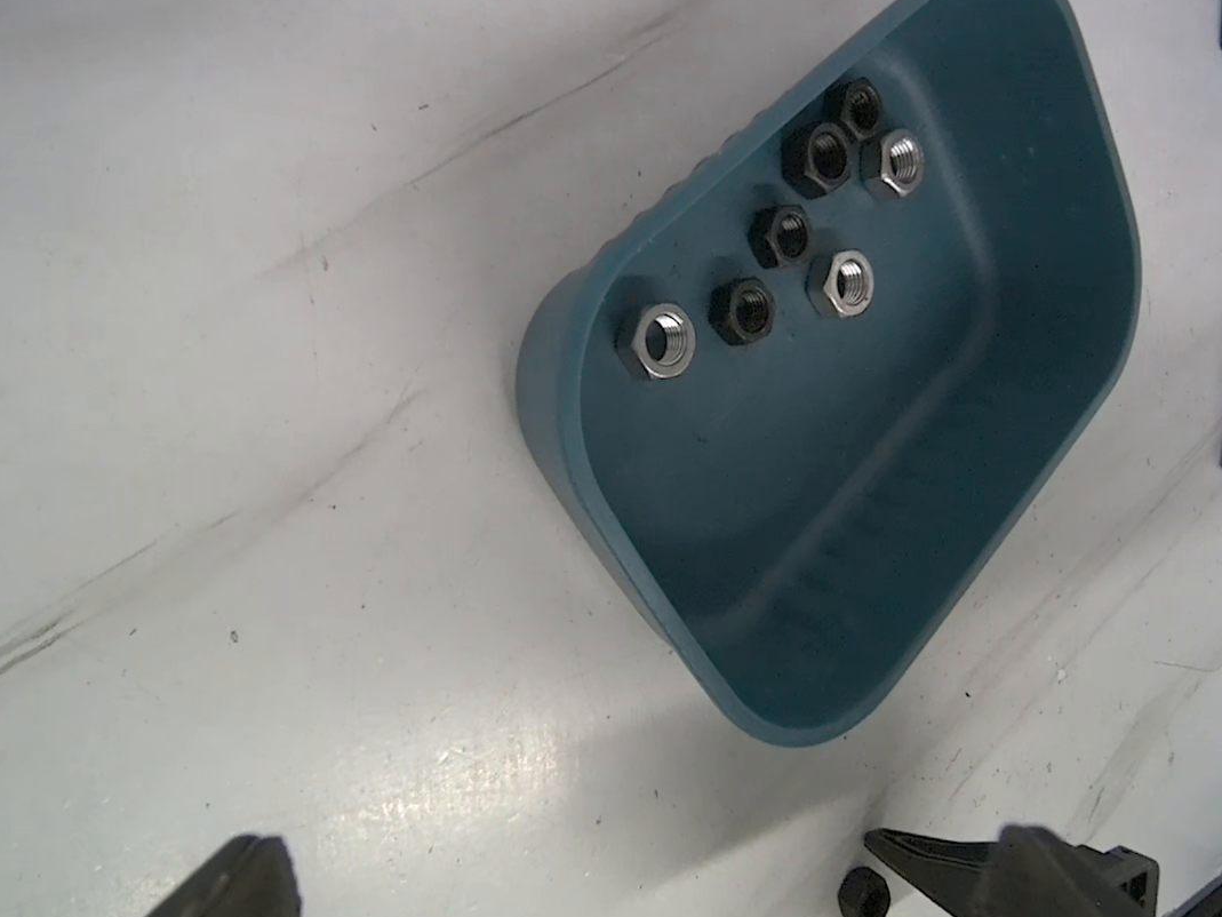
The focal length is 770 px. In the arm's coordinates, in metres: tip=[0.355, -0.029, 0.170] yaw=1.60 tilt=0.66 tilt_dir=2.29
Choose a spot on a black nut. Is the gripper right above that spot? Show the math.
Black nut: at (737, 300)
Where the gripper would land: (351, 579)
Error right in the image ≈ 0.136 m
Error up in the image ≈ 0.081 m
Image right, in the arm's axes = (cos(yaw), sin(yaw)) = (cos(1.60), sin(1.60)) = (-0.029, 1.000)
Image up, in the arm's axes = (-sin(yaw), cos(yaw)) = (-1.000, -0.029)
Move = error right * image right + error up * image up = 0.136 * (-0.029, 1.000) + 0.081 * (-1.000, -0.029) = (-0.085, 0.134) m
New position = tip + move = (0.355, -0.029) + (-0.085, 0.134) = (0.270, 0.105) m
Length of the move = sqrt((-0.085)^2 + 0.134^2) = 0.159 m
Lined up (within 0.02 m)? 0.159 >= 0.02, so no
